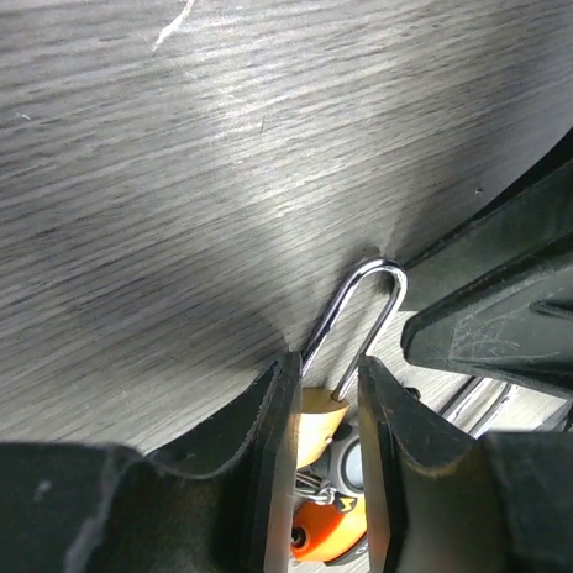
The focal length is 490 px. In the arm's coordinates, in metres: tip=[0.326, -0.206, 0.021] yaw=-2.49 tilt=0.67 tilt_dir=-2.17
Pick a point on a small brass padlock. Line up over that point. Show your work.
Small brass padlock: at (325, 408)
Going straight down, the gripper lands at: (315, 347)
Offset right in the picture: about 0.000 m
Offset up in the picture: about -0.024 m
Picture right, in the arm's axes = (cos(yaw), sin(yaw)) = (cos(-2.49), sin(-2.49)) = (-0.795, -0.606)
Picture up, in the arm's axes = (-sin(yaw), cos(yaw)) = (0.606, -0.795)
Move = offset right * picture right + offset up * picture up = 0.000 * (-0.795, -0.606) + (-0.024) * (0.606, -0.795) = (-0.015, 0.019) m
Goal = tip + move = (0.326, -0.206) + (-0.015, 0.019) = (0.311, -0.187) m
Length of the move = sqrt((-0.015)^2 + 0.019^2) = 0.024 m
Lined up before the move (within 0.02 m)? 0.024 >= 0.02, so no
